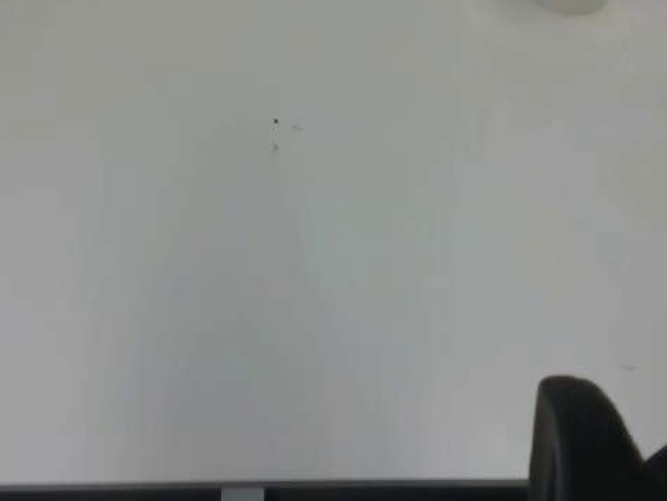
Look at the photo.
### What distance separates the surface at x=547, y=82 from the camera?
0.571 m

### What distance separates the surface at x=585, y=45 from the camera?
0.583 m

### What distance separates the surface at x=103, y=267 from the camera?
0.518 m

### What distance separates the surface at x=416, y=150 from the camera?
0.550 m

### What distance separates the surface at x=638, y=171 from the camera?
0.541 m

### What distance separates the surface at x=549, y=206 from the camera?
0.531 m

